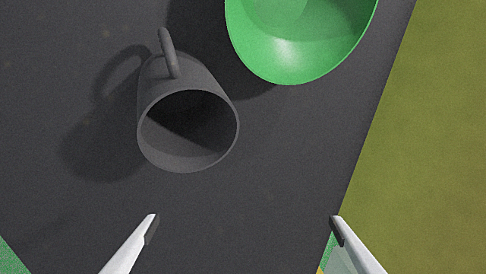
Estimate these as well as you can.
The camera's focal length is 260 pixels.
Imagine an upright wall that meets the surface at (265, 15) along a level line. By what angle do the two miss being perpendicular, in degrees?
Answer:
approximately 0 deg
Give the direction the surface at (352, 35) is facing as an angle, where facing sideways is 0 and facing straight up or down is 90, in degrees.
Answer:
approximately 22 deg
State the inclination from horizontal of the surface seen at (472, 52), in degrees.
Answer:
approximately 90 deg
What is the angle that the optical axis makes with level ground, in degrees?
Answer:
approximately 51 deg
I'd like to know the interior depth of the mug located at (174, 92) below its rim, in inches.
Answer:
approximately 4.6 inches
